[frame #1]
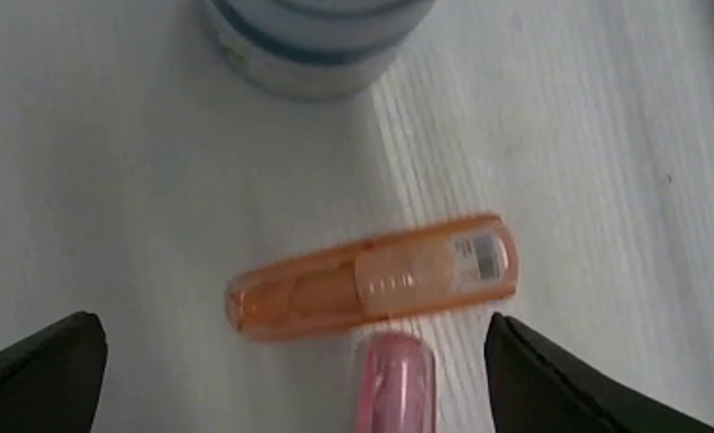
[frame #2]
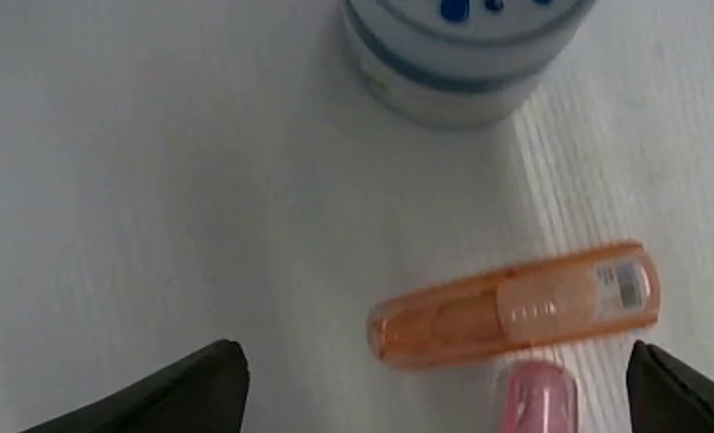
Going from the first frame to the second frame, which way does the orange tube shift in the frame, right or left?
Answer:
right
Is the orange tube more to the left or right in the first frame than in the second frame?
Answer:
left
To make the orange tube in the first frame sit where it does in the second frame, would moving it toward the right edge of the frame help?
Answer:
yes
